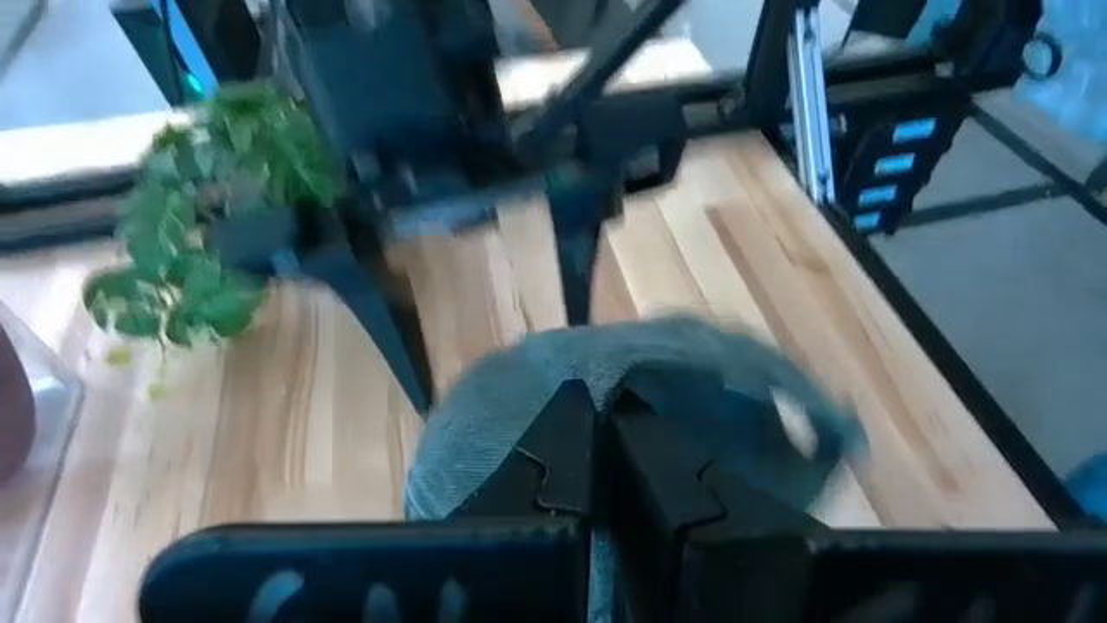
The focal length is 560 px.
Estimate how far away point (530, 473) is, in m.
0.069
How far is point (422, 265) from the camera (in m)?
0.458
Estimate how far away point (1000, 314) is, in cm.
149.8
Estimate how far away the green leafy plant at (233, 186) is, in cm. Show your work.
Actual size ≈ 19.5 cm
Edge pixels: (129, 336), (293, 100)
Apparent size = √((293 − 129)² + (336 − 100)²) = 287 px
Distance from the camera = focal length × actual size ÷ apparent size = 560 × 19.5 ÷ 287 = 38.0 cm
